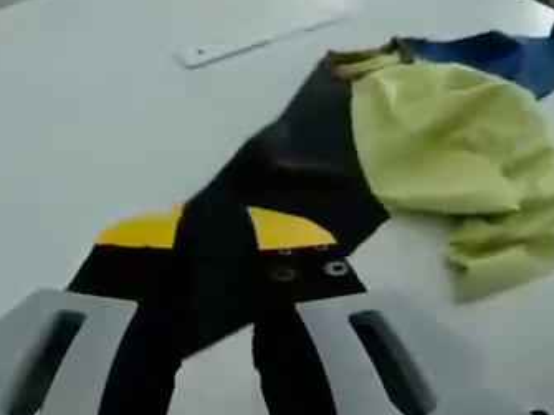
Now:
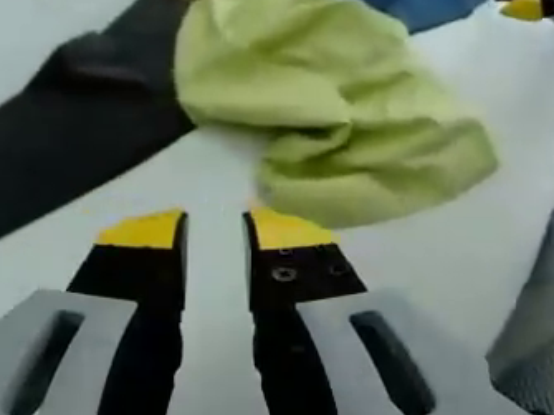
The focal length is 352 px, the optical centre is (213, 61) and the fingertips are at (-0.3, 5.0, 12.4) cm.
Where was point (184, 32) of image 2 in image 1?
[357, 116]
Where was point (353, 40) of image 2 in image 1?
[508, 121]
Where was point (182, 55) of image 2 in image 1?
[362, 142]
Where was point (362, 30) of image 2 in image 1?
[516, 111]
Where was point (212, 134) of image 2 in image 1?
[404, 222]
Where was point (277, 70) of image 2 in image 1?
[448, 154]
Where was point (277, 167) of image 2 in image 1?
[460, 250]
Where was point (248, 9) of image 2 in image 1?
[414, 92]
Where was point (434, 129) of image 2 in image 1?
out of view
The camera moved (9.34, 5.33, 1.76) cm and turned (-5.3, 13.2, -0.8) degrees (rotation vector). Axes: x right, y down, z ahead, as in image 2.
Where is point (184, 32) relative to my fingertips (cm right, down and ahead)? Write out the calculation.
Match in image 1: (357, 116)
Lens distortion: too large to triangulate
Depth by eye ≈ 33.5 cm
Right of the camera = (x − centre x) × depth ÷ focal length = (184 − 213) × 33.5 ÷ 352 = -2.8 cm
Down from the camera = (y − centre y) × depth ÷ focal length = (32 − 61) × 33.5 ÷ 352 = -2.8 cm
Offset = (right, down, depth) − fingertips = (-2.8, -2.8, 33.5) − (-0.3, 5.0, 12.4) = (-2.5, -7.8, 21.1) cm
Would the fingertips close on that exact spot? no
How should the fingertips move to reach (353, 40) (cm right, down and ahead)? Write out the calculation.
Match in image 1: (508, 121)
Lens distortion: too large to triangulate
Depth by eye ≈ 28.0 cm
Right of the camera ≈ 11.8 cm
Down from the camera ≈ -1.8 cm
Offset = (right, down, depth) − fingertips = (11.8, -1.8, 28.0) − (-0.3, 5.0, 12.4) = (12.1, -6.8, 15.6) cm
Would the fingertips close on that exact spot? no
